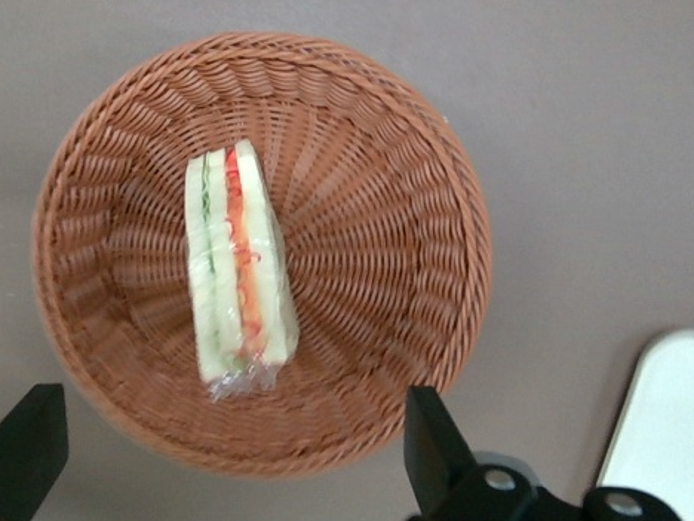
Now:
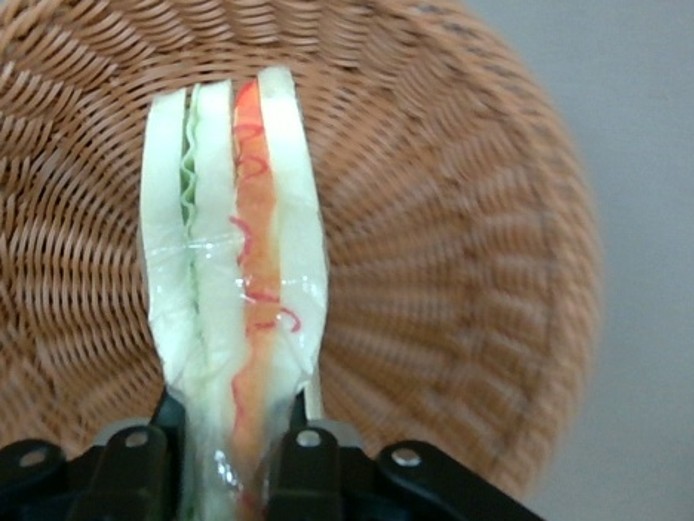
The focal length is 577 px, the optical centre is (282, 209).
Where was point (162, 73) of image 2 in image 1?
[200, 121]
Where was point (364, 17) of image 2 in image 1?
[324, 78]
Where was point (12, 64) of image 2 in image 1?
[110, 127]
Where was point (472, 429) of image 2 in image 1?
[425, 336]
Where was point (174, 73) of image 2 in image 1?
[208, 120]
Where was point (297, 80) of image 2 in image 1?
[289, 119]
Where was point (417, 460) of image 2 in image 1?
on the gripper
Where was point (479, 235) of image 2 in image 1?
[417, 207]
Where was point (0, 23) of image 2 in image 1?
[104, 104]
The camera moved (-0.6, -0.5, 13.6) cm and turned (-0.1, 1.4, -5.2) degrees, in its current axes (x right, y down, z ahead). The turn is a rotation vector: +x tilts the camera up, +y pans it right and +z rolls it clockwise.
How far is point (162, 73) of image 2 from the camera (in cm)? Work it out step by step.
In image 1: (200, 121)
Lens distortion: small
Corrected for the turn = (200, 121) rotated by (0.1, -1.4, 5.2) degrees = (194, 112)
Disparity in y = 112 − 73 = 39 px
Pixels from centre = 112 − 209 = -97 px
Depth = (focal length × move down − pixels from centre × move ahead) ÷ disparity = (577 × (-0.5) − (-97) × 13.6) ÷ 39 = (-288.5 − (-1319.2)) ÷ 39 = 1030.7 ÷ 39 = 26.4 cm
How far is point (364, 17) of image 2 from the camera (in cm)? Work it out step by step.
In image 1: (324, 78)
Lens distortion: small
Corrected for the turn = (324, 78) rotated by (0.1, -1.4, 5.2) degrees = (322, 81)
Disparity in y = 81 − 17 = 64 px
Pixels from centre = 81 − 209 = -128 px
Depth = (focal length × move down − pixels from centre × move ahead) ÷ disparity = (577 × (-0.5) − (-128) × 13.6) ÷ 64 = (-288.5 − (-1740.8)) ÷ 64 = 1452.3 ÷ 64 = 22.7 cm
